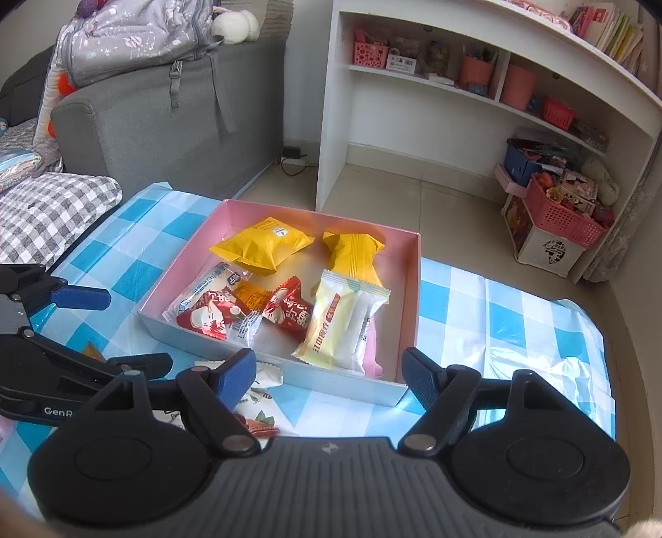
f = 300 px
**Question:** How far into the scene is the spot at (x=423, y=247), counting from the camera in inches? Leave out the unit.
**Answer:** 36.2

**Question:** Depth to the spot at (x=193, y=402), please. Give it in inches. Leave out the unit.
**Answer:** 2.8

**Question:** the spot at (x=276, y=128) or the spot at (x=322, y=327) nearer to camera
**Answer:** spot at (x=322, y=327)

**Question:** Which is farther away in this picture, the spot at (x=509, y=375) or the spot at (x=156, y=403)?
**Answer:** spot at (x=509, y=375)

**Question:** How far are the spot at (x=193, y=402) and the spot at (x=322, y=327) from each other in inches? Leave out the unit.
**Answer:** 7.6

